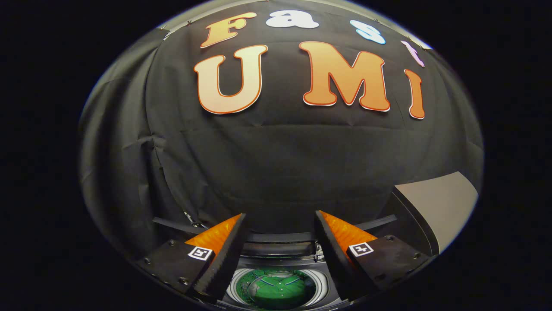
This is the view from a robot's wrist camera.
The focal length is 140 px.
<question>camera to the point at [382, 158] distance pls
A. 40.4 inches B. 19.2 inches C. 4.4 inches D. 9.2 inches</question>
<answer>B.</answer>
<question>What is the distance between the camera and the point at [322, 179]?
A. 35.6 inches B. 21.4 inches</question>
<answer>B.</answer>
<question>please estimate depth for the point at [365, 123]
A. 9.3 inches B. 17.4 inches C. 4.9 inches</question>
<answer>B.</answer>
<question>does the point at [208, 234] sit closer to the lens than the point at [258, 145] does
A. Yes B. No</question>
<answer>A.</answer>
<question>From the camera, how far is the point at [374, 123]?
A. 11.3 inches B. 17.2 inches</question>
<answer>B.</answer>
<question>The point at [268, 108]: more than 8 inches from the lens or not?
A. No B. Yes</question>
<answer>B.</answer>
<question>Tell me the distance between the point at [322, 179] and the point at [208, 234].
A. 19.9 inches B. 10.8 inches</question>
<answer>A.</answer>
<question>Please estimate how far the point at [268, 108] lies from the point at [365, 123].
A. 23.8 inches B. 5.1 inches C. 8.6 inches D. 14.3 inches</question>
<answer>D.</answer>
